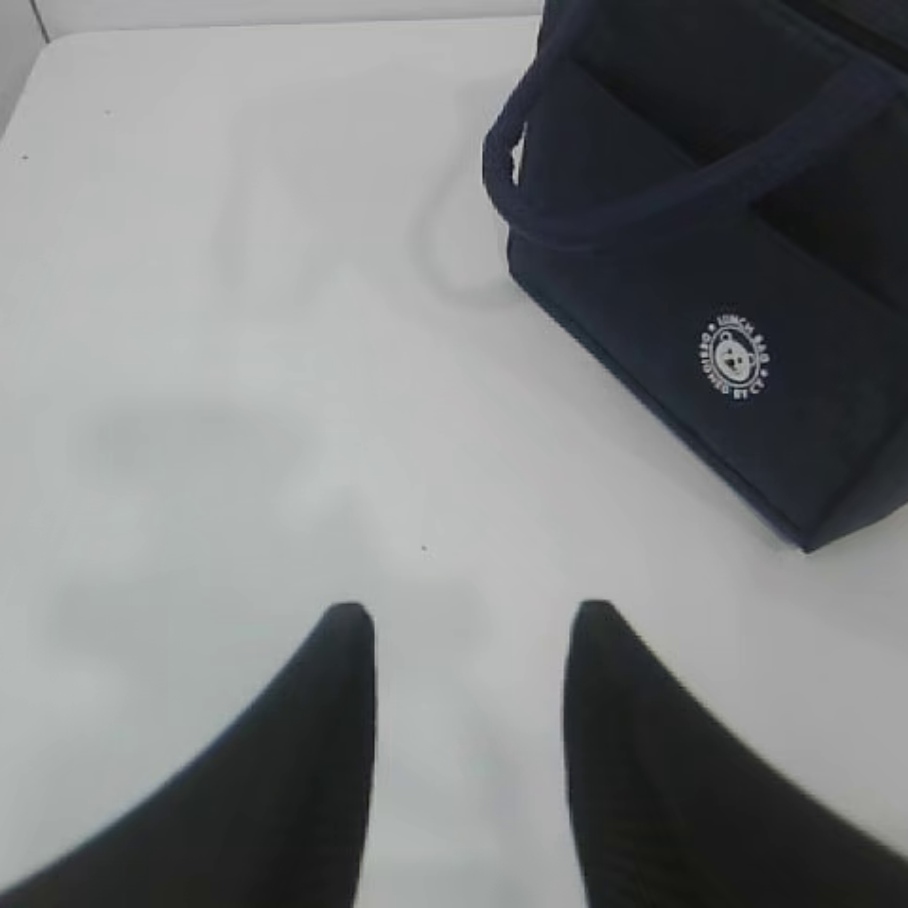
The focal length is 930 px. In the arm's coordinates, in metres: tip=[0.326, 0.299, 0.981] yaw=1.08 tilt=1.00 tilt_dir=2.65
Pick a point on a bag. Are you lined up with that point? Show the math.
Bag: pixel (782, 207)
Spot straight below the gripper: below the image
Gap right in the image ≈ 0.108 m
Gap up in the image ≈ 0.207 m
Image right, in the arm's axes = (cos(yaw), sin(yaw)) = (cos(1.08), sin(1.08)) = (0.471, 0.882)
Image up, in the arm's axes = (-sin(yaw), cos(yaw)) = (-0.882, 0.471)
Move = gap right · image right + gap up · image up = 0.108 · (0.471, 0.882) + 0.207 · (-0.882, 0.471) = (-0.132, 0.193) m
Target = tip + move = (0.326, 0.299) + (-0.132, 0.193) = (0.194, 0.492) m
Distance to move = √((-0.132)² + 0.193²) = 0.234 m
Lined up (within 0.02 m)? 0.234 ≥ 0.02, so no
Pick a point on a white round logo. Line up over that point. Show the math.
White round logo: pixel (736, 358)
Spot straight below the gripper: below the image
Gap right in the image ≈ 0.110 m
Gap up in the image ≈ 0.198 m
Image right, in the arm's axes = (cos(yaw), sin(yaw)) = (cos(1.08), sin(1.08)) = (0.471, 0.882)
Image up, in the arm's axes = (-sin(yaw), cos(yaw)) = (-0.882, 0.471)
Move = gap right · image right + gap up · image up = 0.110 · (0.471, 0.882) + 0.198 · (-0.882, 0.471) = (-0.123, 0.190) m
Target = tip + move = (0.326, 0.299) + (-0.123, 0.190) = (0.203, 0.489) m
Distance to move = √((-0.123)² + 0.190²) = 0.226 m
Already lined up (within 0.02 m)? 0.226 ≥ 0.02, so no
